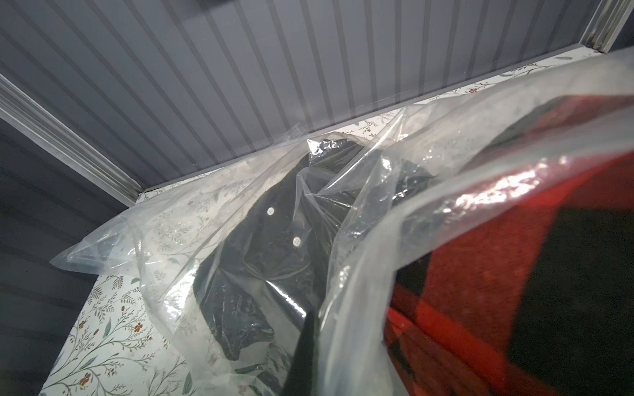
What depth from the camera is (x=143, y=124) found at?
1.648 ft

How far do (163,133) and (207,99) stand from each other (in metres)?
0.142

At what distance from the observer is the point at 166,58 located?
1.380 ft

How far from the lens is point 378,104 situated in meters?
0.541

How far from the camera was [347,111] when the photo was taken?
544 mm

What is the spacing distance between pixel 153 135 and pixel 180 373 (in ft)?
1.530

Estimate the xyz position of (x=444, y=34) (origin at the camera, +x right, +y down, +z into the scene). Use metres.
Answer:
(0.260, -0.311, 0.451)

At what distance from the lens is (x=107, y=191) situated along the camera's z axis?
1.826 feet

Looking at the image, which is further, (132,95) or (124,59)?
(132,95)

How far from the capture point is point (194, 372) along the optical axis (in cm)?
30.3

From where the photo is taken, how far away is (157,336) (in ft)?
1.169

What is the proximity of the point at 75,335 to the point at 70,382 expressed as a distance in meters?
0.080

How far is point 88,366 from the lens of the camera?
359 mm

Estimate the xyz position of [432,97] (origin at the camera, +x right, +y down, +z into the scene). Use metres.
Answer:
(0.268, -0.219, 0.518)

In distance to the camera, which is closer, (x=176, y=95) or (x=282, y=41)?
(x=282, y=41)

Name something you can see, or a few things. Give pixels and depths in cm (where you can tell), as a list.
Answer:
- dark garment (261, 267)
- vacuum bag (172, 240): 42.7 cm

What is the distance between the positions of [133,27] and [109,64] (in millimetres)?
90

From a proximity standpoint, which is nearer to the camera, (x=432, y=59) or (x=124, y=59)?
(x=124, y=59)
